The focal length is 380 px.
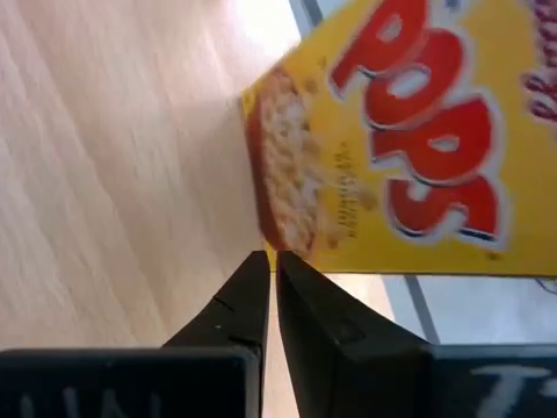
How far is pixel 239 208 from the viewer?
14.4cm

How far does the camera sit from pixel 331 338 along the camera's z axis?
62mm

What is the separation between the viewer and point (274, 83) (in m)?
0.13

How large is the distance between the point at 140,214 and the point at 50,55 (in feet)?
0.19

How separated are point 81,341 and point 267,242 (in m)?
0.07

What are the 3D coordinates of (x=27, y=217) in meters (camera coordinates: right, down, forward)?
(-0.074, 0.003, 0.104)

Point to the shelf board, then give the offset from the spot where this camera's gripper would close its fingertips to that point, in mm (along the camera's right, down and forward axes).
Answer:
[49,174], offset (-71, -29, 0)

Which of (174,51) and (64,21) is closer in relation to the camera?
(64,21)

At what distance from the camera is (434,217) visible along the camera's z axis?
3.31 inches

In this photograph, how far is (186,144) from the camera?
13.6 cm

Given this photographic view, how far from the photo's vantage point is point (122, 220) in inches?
4.69

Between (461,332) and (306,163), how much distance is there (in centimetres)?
192.8

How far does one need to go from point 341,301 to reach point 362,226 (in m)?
0.03

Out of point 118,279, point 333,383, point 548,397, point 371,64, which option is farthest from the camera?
point 118,279

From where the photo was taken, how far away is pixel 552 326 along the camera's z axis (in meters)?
2.21

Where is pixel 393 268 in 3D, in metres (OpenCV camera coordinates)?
(0.028, 0.014, 0.094)

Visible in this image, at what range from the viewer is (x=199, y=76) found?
0.14 meters
